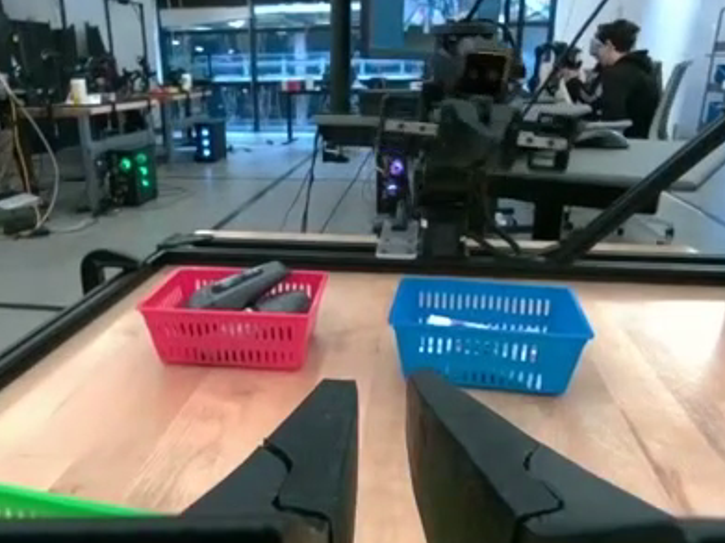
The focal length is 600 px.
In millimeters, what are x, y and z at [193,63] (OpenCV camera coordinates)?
(-1344, -1647, 4704)

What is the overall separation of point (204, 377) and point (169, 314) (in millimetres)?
62

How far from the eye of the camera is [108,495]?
36.0 centimetres

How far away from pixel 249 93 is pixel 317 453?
4861 mm

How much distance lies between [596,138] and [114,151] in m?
3.519

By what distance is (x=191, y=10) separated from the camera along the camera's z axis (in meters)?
4.618

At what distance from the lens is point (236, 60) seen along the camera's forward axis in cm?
461.5

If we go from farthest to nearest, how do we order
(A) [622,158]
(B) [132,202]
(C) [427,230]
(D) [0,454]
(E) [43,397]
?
(B) [132,202]
(A) [622,158]
(C) [427,230]
(E) [43,397]
(D) [0,454]

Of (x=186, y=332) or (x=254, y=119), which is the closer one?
(x=186, y=332)

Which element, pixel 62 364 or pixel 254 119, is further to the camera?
pixel 254 119

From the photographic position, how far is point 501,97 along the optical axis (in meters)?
0.588

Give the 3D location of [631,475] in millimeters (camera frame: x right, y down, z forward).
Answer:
(170, 130, 389)

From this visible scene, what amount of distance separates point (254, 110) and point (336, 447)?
15.837 ft

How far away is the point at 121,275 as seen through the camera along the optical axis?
2.330ft

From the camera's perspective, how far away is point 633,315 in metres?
0.640

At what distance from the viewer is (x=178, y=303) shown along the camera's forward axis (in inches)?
22.61

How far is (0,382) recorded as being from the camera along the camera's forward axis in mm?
479

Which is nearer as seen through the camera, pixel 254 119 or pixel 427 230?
pixel 427 230

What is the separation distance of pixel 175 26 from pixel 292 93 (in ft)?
3.650

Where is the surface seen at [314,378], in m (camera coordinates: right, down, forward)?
(-0.042, 0.091, 0.506)

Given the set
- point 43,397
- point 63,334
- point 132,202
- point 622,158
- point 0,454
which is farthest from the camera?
point 132,202

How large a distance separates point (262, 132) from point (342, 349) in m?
4.400

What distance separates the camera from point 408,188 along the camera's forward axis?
0.763 meters
